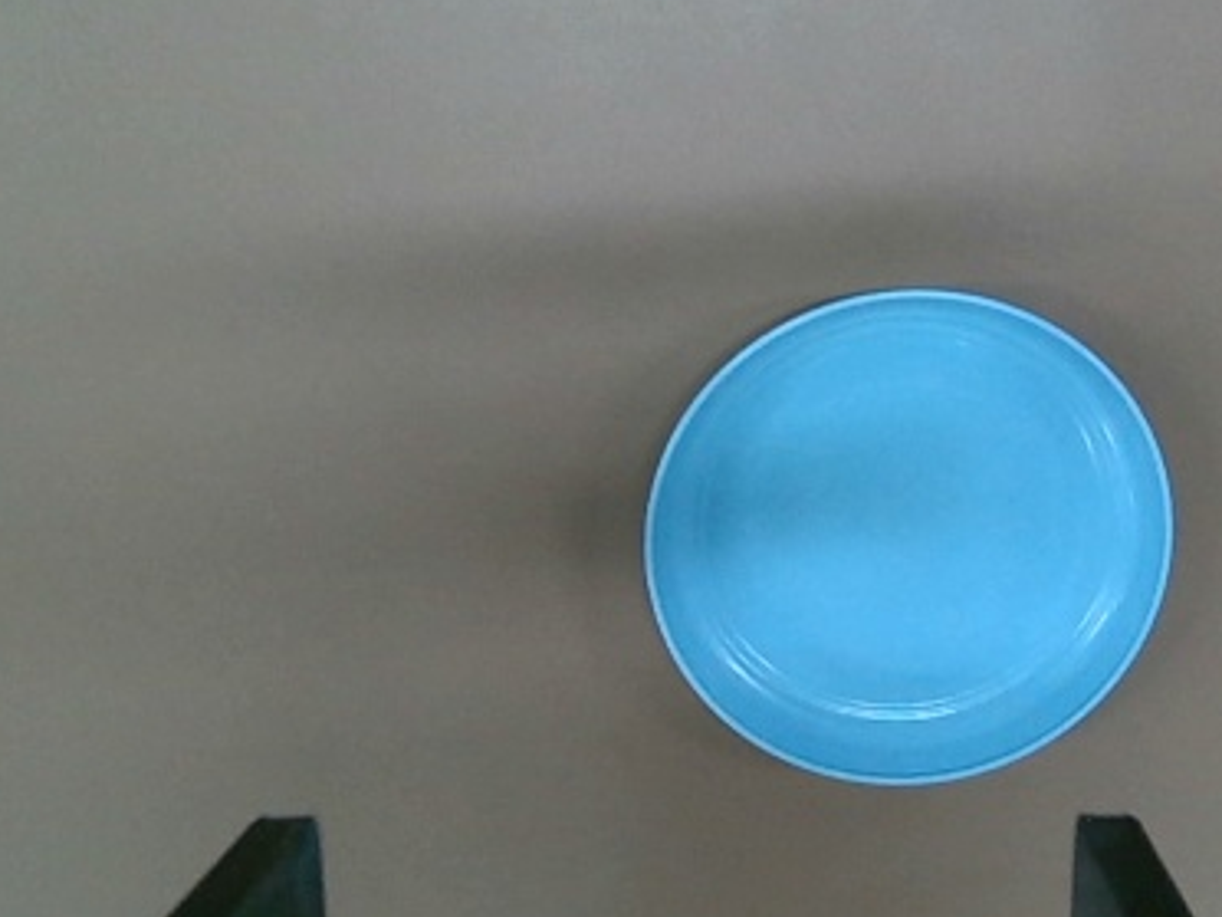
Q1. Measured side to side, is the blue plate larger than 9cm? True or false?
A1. true

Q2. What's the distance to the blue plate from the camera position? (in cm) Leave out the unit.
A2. 49.1

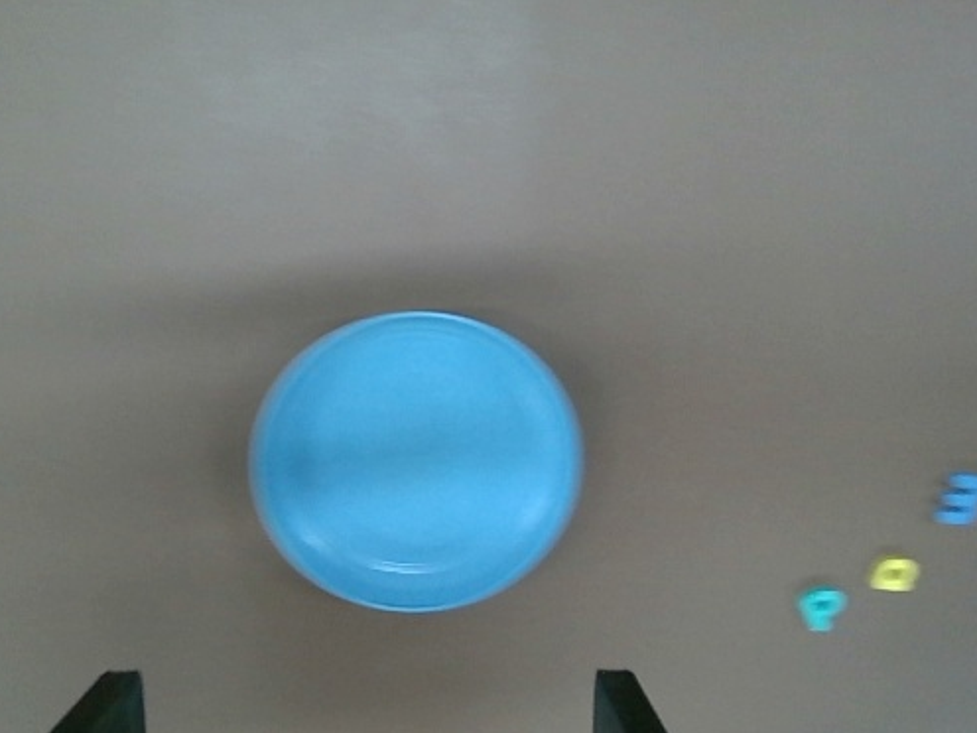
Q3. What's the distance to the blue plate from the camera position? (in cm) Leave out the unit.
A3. 48.4

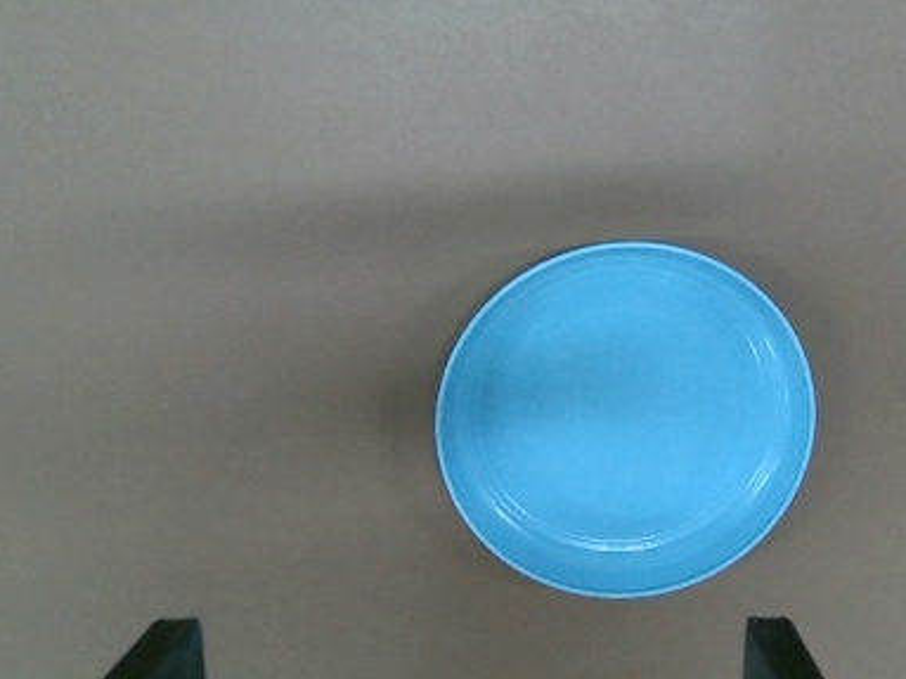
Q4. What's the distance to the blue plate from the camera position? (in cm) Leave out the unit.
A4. 49.2

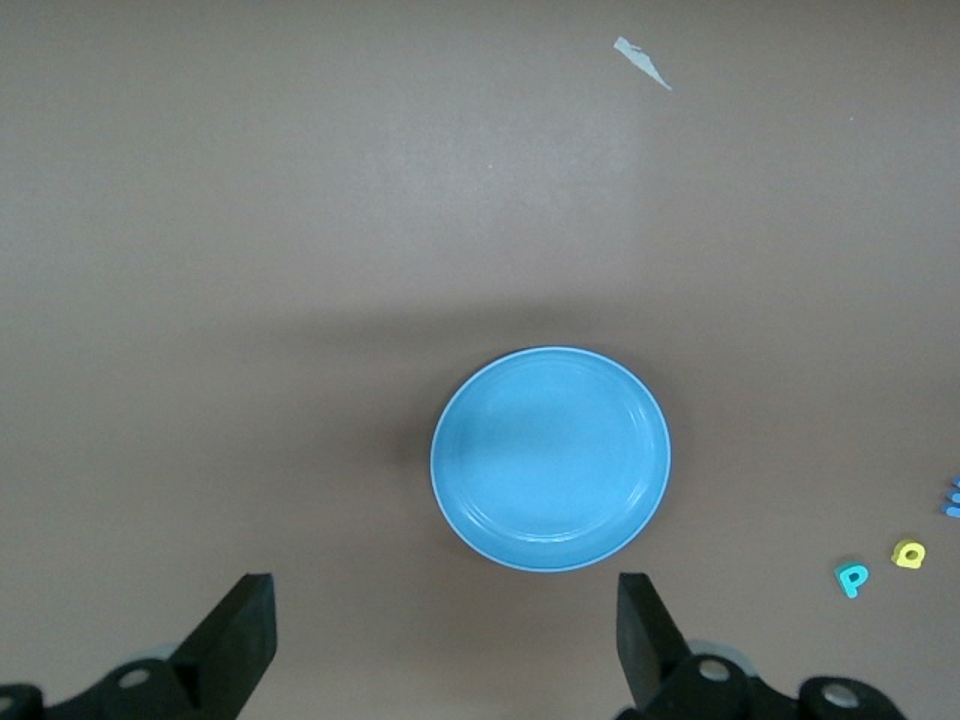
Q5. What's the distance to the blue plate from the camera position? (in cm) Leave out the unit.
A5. 49.4

